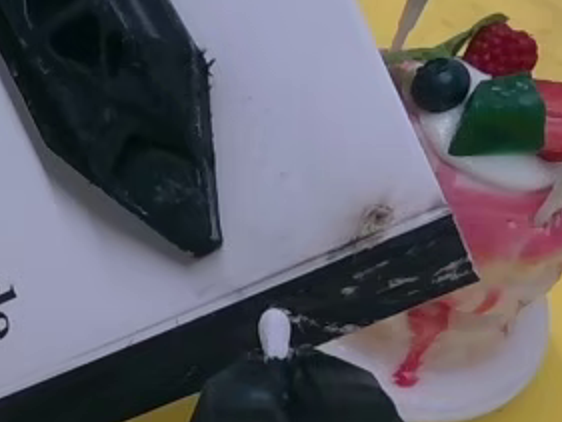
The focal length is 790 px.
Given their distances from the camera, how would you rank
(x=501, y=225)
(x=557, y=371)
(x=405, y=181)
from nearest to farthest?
(x=405, y=181), (x=501, y=225), (x=557, y=371)

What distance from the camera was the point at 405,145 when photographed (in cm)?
12.1

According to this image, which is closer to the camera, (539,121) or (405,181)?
(405,181)

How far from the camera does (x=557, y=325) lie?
27.6 centimetres

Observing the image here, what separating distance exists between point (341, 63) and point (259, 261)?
34 mm

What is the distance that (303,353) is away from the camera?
9.6 centimetres

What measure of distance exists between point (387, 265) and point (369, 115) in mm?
24

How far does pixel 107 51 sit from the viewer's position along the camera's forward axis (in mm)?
123

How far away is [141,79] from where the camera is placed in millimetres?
121

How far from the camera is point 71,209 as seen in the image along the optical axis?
0.424 feet

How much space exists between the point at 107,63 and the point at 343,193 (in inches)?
1.65

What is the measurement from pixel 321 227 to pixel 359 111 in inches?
0.75

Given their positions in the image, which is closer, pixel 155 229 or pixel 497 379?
pixel 155 229

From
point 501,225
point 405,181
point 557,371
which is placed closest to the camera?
point 405,181

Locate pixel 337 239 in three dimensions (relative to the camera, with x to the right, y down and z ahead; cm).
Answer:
(0.8, 0.4, 11.9)

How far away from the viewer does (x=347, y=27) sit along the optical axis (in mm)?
128

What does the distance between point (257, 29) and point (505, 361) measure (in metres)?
0.144

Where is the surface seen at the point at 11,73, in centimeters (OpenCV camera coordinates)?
(-4.6, -2.3, 13.2)

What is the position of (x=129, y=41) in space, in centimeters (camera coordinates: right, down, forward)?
(-2.3, -2.6, 12.1)

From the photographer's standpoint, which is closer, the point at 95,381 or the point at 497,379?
the point at 95,381

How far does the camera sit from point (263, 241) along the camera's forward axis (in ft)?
0.396

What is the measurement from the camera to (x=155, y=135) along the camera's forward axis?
122 mm
